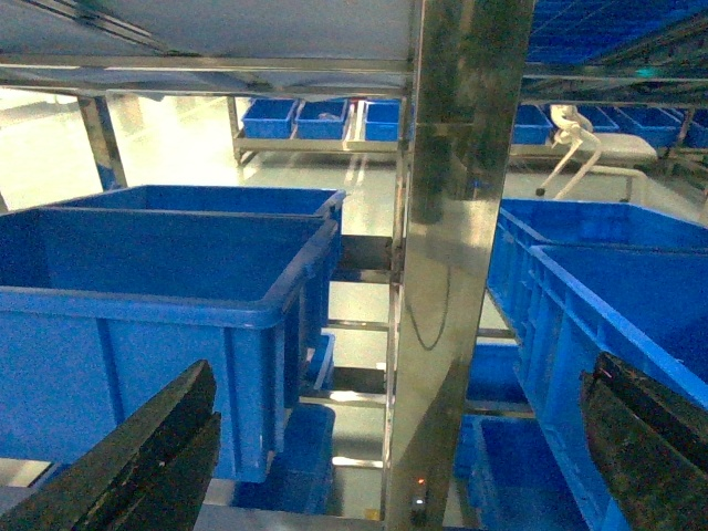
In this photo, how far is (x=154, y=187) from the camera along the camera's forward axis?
102.2 cm

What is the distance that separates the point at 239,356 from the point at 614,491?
0.963 feet

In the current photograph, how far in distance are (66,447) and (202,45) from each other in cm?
36.6

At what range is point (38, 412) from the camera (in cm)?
38.2

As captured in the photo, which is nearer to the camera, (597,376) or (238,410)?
(597,376)

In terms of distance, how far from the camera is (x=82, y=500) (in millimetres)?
64

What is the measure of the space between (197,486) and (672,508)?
0.288ft

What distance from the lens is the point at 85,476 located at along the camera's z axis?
6.8 centimetres

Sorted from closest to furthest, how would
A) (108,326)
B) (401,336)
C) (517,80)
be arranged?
1. (517,80)
2. (401,336)
3. (108,326)

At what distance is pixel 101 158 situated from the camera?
96.3 centimetres

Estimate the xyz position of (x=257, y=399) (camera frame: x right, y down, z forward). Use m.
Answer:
(-0.084, 0.100, 0.359)

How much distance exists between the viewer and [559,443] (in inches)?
17.15

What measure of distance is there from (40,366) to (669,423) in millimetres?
428

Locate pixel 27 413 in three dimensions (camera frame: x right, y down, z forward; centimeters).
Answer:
(-28.7, 11.8, 38.3)

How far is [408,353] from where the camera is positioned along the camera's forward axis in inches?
8.86

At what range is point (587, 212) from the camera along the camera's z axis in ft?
3.192

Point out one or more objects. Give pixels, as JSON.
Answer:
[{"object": "shelf", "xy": [454, 221]}]

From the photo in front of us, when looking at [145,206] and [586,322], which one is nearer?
[586,322]
